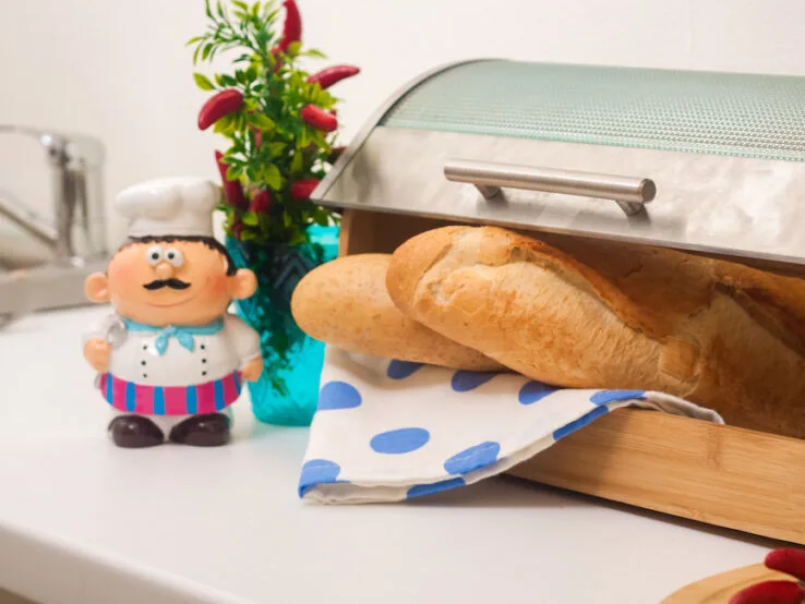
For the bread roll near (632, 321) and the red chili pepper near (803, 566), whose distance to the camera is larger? the bread roll
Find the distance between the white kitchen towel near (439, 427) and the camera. ~97.8 centimetres
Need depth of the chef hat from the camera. ~104.2 centimetres
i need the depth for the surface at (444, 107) ~105.5 centimetres
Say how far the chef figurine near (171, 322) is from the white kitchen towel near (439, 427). ~18.0 centimetres
